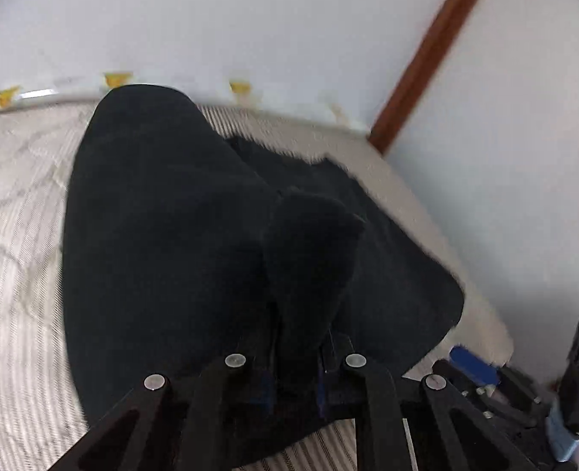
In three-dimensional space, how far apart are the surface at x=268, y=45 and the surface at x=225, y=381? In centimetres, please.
A straight line from the surface at x=268, y=45 to the surface at x=225, y=381 would be 57.3 centimeters long.
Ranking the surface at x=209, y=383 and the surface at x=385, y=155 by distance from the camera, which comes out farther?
Between the surface at x=209, y=383 and the surface at x=385, y=155, the object deeper in the scene is the surface at x=385, y=155.
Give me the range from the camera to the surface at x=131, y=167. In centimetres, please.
By my estimate, the surface at x=131, y=167 is 15.7 centimeters from the camera.
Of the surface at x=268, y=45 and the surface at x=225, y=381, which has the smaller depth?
Of the surface at x=268, y=45 and the surface at x=225, y=381, the one in front from the camera's view is the surface at x=225, y=381.
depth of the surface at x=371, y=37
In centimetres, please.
Seen from the camera, the surface at x=371, y=37 lies at a depth of 48.2 centimeters.
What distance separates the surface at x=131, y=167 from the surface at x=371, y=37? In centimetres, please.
A straight line from the surface at x=131, y=167 to the surface at x=371, y=37 would be 62.7 centimeters long.
